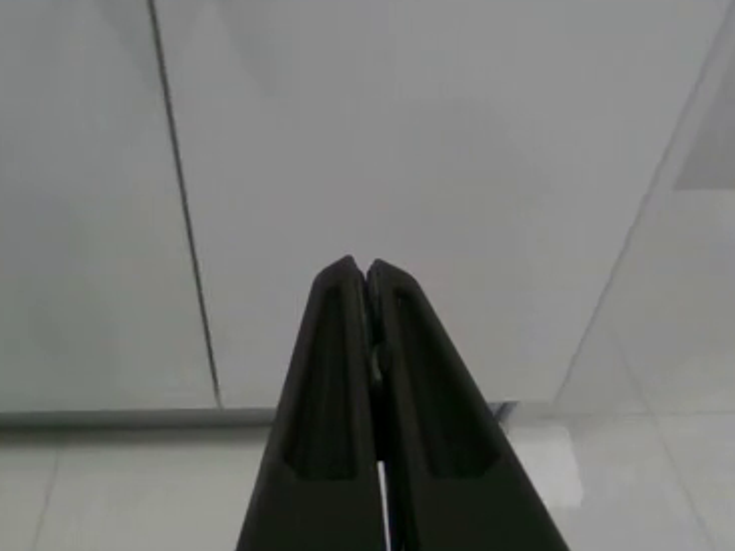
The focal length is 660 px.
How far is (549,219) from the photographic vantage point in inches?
23.02

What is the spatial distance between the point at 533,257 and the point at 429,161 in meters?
0.15

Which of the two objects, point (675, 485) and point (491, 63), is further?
point (675, 485)

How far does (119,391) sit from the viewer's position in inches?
27.72

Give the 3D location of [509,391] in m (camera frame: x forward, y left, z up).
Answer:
(0.762, -0.163, -0.136)

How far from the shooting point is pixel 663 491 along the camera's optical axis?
0.79m

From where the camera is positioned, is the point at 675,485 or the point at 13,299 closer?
the point at 13,299

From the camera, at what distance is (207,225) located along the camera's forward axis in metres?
0.55

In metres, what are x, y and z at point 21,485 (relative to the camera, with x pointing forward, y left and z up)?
(0.738, 0.414, -0.252)

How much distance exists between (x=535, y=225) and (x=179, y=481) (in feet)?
1.64

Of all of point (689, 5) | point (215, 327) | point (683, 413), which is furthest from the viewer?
point (683, 413)

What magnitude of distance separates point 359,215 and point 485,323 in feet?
0.66

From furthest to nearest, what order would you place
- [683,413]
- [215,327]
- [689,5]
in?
[683,413] → [215,327] → [689,5]

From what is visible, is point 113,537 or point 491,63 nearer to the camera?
point 491,63

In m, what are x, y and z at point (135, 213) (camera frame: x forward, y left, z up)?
(0.534, 0.195, 0.051)

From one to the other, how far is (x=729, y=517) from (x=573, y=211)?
0.46 metres

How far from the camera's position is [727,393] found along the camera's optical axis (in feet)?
2.96

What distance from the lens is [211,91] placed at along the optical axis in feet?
1.52

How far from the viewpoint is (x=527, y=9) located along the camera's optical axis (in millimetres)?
448

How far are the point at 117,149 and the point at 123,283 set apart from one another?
148mm

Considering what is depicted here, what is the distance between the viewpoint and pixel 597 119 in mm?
516

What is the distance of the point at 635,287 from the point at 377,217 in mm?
633

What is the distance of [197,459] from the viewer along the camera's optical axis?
77.6 cm
